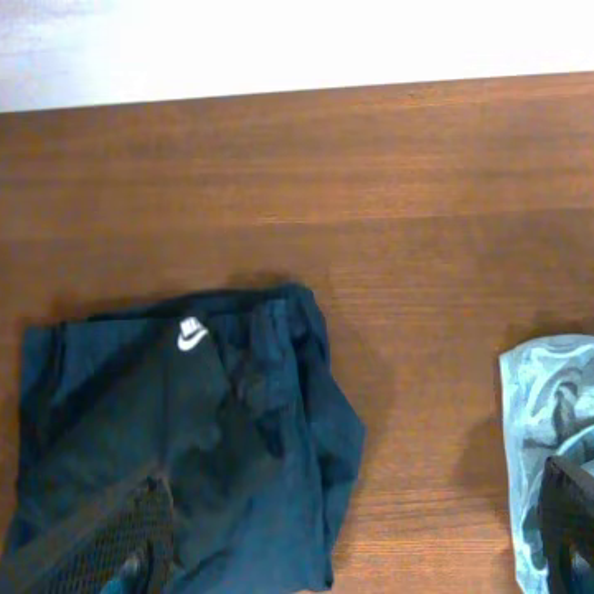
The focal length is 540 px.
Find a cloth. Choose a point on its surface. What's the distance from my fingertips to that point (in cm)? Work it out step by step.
Where the fingertips would meet: at (355, 487), depth ≈ 9.5 cm
Cloth: at (183, 381), depth ≈ 41.3 cm
Ahead = object depth - fingertip depth = 41.3 - 9.5 = 31.8 cm
Right of the fingertips ≈ -13.6 cm
Down from the fingertips ≈ 3.1 cm
Straight-line distance = √(ahead² + right² + down²) = √(31.8² + (-13.6)² + 3.1²) = 34.7 cm
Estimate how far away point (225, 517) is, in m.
0.386
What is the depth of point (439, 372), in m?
0.461
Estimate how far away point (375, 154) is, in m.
0.521
